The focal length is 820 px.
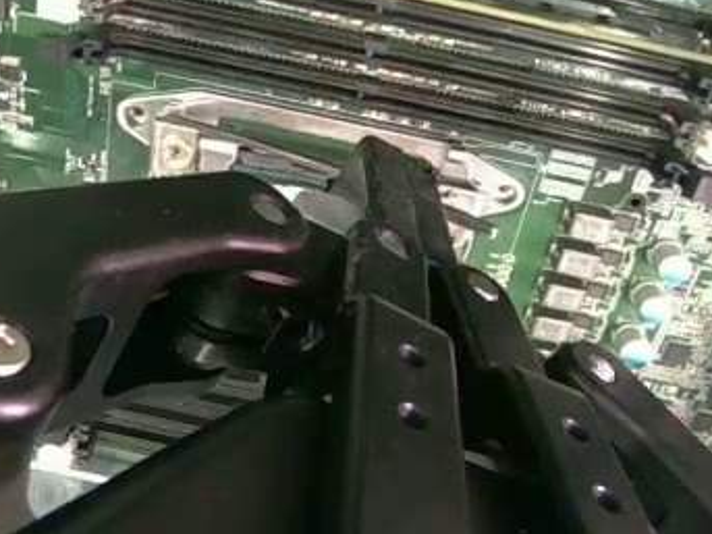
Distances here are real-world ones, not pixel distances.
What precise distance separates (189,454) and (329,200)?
70 mm

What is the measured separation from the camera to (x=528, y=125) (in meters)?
0.20

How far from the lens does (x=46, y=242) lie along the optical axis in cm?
8.4

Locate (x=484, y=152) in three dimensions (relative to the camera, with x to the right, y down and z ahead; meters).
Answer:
(0.032, -0.028, 0.204)

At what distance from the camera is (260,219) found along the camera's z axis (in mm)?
108

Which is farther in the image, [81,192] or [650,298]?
[650,298]

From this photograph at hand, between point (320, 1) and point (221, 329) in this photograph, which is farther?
point (320, 1)

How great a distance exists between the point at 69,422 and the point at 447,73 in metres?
0.13

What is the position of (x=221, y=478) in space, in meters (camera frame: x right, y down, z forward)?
(-0.012, 0.019, 0.074)

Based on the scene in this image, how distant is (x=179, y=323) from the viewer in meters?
0.11

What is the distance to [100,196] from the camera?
95 millimetres

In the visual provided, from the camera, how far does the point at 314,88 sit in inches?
7.69

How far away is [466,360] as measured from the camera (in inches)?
4.33

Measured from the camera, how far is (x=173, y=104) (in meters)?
0.20

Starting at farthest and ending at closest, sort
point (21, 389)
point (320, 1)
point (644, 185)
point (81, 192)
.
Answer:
point (644, 185) → point (320, 1) → point (81, 192) → point (21, 389)

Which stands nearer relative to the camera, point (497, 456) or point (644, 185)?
point (497, 456)

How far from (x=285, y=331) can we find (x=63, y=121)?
124 mm

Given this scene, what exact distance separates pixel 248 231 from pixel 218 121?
10.4cm

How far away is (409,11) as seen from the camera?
7.31 inches

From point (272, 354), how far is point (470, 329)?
2.7 cm

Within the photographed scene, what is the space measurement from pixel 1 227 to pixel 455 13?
0.422 ft

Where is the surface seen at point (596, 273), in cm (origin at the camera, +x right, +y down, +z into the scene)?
(6.3, 0.1, 21.9)

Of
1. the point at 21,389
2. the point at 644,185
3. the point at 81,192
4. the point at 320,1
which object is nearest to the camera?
the point at 21,389
